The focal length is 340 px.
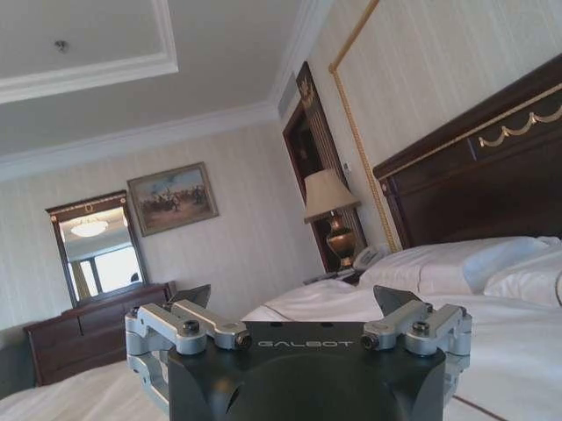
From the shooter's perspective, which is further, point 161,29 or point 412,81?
point 161,29

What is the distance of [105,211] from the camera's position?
333.7 centimetres

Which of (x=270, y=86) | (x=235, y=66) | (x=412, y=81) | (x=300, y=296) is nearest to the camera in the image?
(x=300, y=296)

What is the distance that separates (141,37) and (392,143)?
1.86 meters

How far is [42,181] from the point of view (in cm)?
329.3

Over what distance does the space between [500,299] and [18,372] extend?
3.34m

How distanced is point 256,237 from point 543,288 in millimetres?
2997

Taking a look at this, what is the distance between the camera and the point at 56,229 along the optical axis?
3210 millimetres

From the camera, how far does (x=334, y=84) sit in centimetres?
240.8

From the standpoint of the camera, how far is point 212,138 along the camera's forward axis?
3696 millimetres

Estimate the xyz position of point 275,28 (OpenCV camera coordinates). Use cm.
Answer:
(-1.4, -141.0, 261.1)

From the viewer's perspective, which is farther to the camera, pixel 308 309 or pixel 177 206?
pixel 177 206

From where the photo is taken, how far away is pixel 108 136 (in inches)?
134.87

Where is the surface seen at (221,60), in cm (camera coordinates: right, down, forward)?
(-45.1, -124.8, 279.2)

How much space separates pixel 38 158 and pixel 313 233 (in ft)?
9.35

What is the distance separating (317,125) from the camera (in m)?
2.82

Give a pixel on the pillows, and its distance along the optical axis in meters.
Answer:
[474, 267], 1.109 meters

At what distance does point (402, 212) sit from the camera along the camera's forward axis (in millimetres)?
1964
